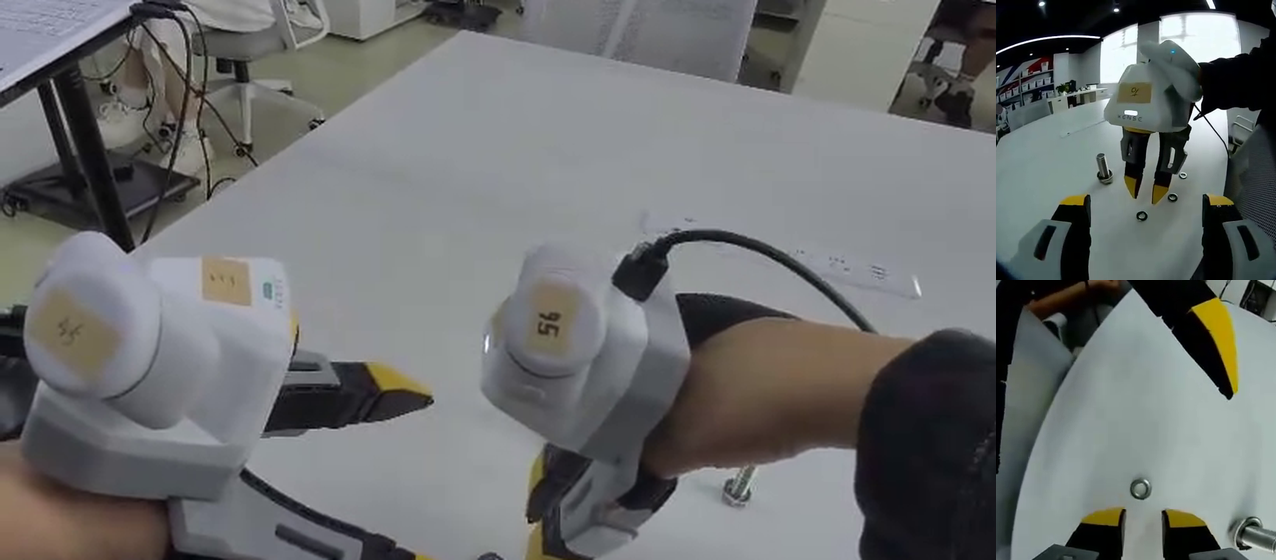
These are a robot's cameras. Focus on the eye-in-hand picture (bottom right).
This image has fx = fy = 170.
I'm about to grab the steel washer seen at (1140, 488). How wide is it?
Answer:
2.0 cm
Okay, the upright steel bolt seen at (1262, 537) versus the steel washer seen at (1140, 488): which one's closer to the camera?
Answer:
the upright steel bolt
how far away is the steel washer seen at (1140, 488) from the upright steel bolt seen at (1262, 537)
Answer:
12.1 cm
